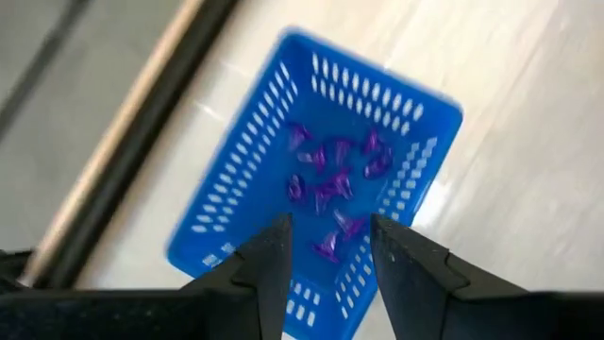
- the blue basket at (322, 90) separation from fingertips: 13.2 cm
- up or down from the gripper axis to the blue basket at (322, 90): up
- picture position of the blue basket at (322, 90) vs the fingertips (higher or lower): higher
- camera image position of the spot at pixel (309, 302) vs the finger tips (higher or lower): lower
